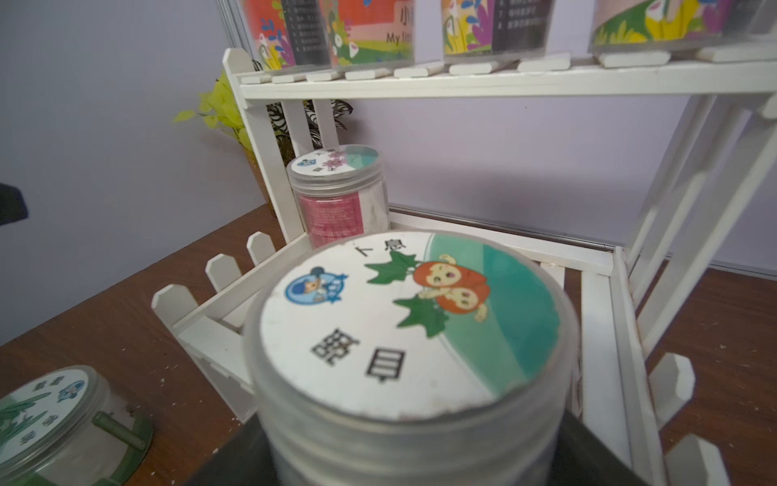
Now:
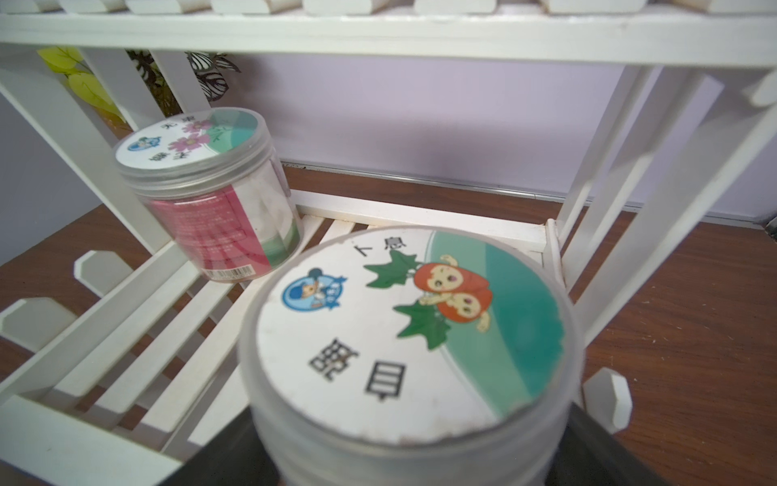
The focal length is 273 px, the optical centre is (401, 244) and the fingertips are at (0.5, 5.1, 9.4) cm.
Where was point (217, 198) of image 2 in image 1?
[346, 200]
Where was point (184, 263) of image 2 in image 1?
[307, 251]
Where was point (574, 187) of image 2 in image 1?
[640, 214]
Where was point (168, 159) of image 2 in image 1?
[324, 171]
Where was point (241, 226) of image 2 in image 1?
[356, 224]
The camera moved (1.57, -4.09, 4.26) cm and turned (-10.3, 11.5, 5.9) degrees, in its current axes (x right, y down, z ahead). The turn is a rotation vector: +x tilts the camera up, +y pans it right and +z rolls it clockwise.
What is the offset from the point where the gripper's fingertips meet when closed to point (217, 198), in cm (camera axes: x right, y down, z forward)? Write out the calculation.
Match in image 1: (346, 200)
Lens distortion: small
Corrected for the turn = (346, 200) rotated by (10.3, -11.5, -5.9) degrees = (274, 152)
Parallax in x = 274 − 217 = 57 px
Pixels from centre = 274 − 401 = -127 px
Depth = (focal length × move right − pixels from centre × move ahead) / parallax = (273 × 1.57 − (-127) × 4.26) / 57 = (428.61 − (-541.02)) / 57 = 969.63 / 57 = 17.0 cm
Right of the camera ≈ -11.6 cm
Down from the camera ≈ -2.7 cm
From the fingertips = (right, down, depth) − fingertips = (-11.6, -2.7, 17.0) − (0.5, 5.1, 9.4) = (-12.1, -7.8, 7.6) cm
Between the fingers? no
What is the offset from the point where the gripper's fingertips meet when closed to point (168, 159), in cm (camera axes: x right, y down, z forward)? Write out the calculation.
Match in image 1: (324, 171)
Lens distortion: small
Corrected for the turn = (324, 171) rotated by (10.3, -11.5, -5.9) degrees = (241, 119)
Parallax in x = 241 − 168 = 73 px
Pixels from centre = 241 − 401 = -160 px
Depth = (focal length × move right − pixels from centre × move ahead) / parallax = (273 × 1.57 − (-160) × 4.26) / 73 = (428.61 − (-681.6)) / 73 = 1110.21 / 73 = 15.2 cm
Right of the camera ≈ -13.1 cm
Down from the camera ≈ -4.4 cm
From the fingertips = (right, down, depth) − fingertips = (-13.1, -4.4, 15.2) − (0.5, 5.1, 9.4) = (-13.6, -9.5, 5.8) cm
Between the fingers? no
